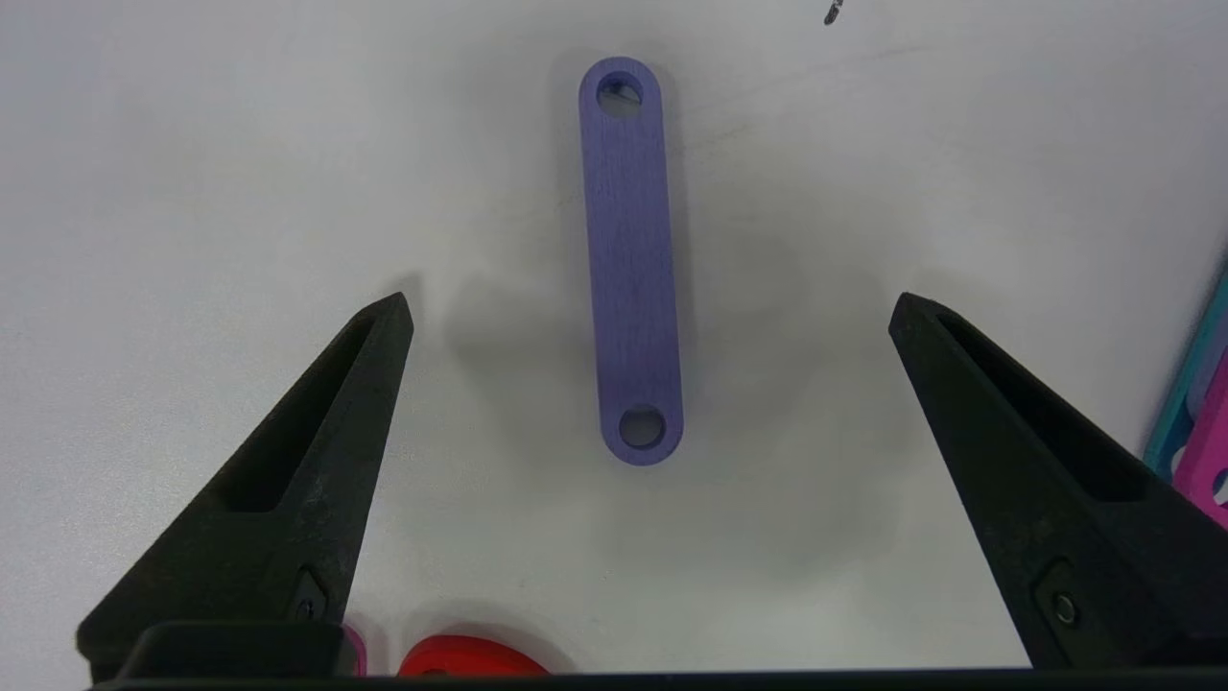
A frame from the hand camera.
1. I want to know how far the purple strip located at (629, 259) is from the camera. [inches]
That's 5.2 inches.
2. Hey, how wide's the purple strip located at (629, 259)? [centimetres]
It's about 1.8 centimetres across.
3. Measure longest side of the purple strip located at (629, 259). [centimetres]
close to 8.8 centimetres
